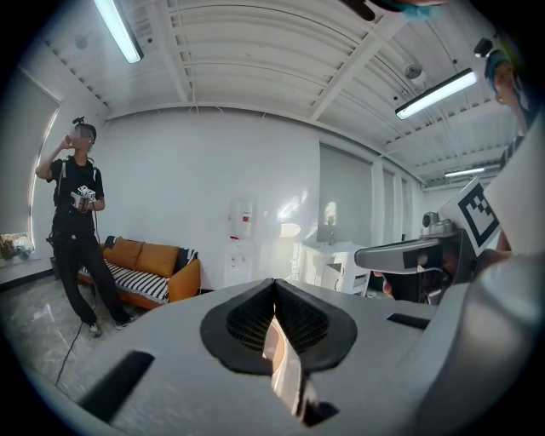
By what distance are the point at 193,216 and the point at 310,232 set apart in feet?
5.28

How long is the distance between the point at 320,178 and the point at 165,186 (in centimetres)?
231.5

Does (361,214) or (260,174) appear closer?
(260,174)

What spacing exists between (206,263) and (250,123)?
2062mm

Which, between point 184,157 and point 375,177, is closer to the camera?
point 184,157

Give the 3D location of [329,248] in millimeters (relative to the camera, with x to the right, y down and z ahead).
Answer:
(761, 428, 1614)

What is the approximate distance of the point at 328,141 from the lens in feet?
6.68

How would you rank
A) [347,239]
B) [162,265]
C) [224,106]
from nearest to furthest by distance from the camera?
1. [162,265]
2. [224,106]
3. [347,239]

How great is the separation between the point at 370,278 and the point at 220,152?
296.8cm

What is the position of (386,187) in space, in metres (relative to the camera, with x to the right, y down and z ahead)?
(2.808, -0.708, 2.520)

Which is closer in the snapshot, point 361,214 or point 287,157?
point 287,157

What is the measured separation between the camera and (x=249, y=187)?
5.386 feet

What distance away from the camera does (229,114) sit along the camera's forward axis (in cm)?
157.6

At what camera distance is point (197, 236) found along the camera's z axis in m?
1.48

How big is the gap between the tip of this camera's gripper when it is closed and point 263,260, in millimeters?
1657

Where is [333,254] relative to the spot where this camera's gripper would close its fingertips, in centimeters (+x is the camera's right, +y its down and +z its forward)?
(68.7, 37.9, 124.2)

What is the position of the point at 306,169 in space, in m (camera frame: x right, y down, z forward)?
(0.510, -0.704, 1.843)

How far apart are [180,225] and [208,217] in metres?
0.38

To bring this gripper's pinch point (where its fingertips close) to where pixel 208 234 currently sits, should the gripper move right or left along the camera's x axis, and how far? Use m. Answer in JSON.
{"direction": "left", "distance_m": 0.817}

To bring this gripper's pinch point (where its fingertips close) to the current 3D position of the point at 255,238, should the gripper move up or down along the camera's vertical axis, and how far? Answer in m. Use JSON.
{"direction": "down", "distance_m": 0.230}

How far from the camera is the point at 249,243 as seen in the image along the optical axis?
1.37 m

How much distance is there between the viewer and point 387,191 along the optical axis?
8.286 feet

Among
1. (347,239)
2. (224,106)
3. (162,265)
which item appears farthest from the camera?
(347,239)

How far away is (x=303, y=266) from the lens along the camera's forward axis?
171.9 centimetres

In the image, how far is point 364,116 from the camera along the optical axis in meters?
1.54

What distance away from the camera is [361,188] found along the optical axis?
232.2 cm

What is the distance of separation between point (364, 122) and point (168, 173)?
321.2 centimetres
